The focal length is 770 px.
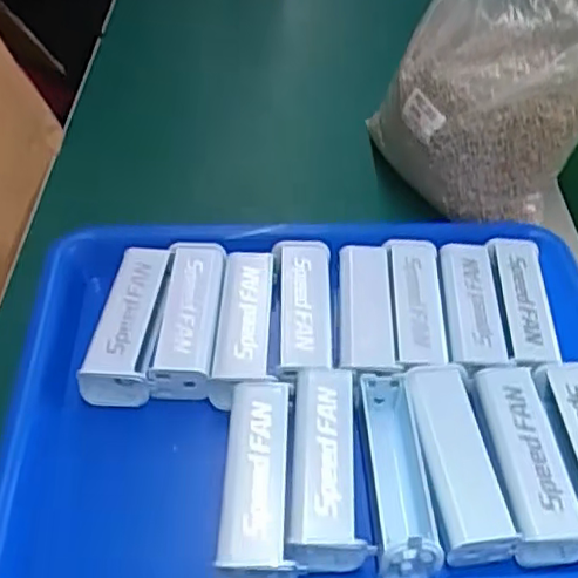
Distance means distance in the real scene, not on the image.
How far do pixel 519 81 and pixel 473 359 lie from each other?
19.4cm

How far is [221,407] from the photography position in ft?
1.404

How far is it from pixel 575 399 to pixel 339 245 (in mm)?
175

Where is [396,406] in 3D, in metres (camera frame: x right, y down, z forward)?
(0.060, 0.065, 0.428)

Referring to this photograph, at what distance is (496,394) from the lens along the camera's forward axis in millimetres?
417

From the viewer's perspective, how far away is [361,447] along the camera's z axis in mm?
440

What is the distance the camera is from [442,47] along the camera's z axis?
52.6 cm

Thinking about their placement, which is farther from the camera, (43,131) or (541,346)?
(43,131)

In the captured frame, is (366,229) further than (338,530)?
Yes

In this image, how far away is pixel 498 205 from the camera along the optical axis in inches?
20.33

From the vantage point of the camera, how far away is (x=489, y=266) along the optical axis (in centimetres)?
49.3

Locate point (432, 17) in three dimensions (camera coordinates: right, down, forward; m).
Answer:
(0.104, -0.198, 0.546)

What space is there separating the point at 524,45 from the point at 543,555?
0.323 meters

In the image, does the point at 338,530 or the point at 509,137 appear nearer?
the point at 338,530

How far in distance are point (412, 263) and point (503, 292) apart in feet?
0.195

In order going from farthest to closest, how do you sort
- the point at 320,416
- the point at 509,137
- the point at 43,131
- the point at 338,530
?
1. the point at 43,131
2. the point at 509,137
3. the point at 320,416
4. the point at 338,530

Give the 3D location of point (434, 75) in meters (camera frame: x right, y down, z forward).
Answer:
(0.098, -0.144, 0.509)

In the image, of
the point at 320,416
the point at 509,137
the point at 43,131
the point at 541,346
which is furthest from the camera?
the point at 43,131

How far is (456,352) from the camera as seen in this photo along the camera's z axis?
0.432m

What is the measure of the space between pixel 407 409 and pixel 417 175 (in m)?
0.191

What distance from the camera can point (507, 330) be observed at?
1.468ft

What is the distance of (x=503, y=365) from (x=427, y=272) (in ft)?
0.259

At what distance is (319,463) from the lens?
15.10 inches
